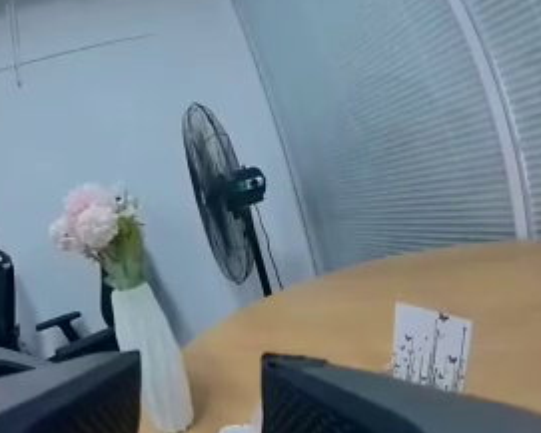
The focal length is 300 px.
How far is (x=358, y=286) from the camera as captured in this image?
2.366 feet

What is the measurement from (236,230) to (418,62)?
875 millimetres

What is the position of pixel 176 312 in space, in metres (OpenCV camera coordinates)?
(-0.515, 0.553, 1.606)

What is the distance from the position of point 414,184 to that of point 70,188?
62.53 inches

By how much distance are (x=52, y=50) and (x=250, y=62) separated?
1.193 meters

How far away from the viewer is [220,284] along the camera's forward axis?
1.700m

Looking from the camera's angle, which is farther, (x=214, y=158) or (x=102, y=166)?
(x=102, y=166)

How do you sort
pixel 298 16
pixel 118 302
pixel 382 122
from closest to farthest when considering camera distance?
1. pixel 118 302
2. pixel 382 122
3. pixel 298 16

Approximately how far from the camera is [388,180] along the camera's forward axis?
3.527 feet

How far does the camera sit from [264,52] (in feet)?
4.854

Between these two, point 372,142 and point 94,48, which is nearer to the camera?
point 372,142

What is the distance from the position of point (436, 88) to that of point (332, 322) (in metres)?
0.695

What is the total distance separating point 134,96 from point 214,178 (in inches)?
32.59

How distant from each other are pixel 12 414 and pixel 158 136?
170.0cm

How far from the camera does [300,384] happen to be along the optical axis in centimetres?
8.1

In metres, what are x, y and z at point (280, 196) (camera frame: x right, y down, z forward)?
(0.056, -0.108, 1.645)

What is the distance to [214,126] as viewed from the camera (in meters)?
0.935

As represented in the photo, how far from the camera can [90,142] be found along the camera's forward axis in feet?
4.658

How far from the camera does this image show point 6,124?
47.99 inches

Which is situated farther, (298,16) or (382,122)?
(298,16)

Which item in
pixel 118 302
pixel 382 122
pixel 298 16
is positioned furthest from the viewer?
pixel 298 16

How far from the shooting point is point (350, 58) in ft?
3.373

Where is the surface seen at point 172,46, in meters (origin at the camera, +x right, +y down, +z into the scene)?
(-0.558, -1.044, 1.603)
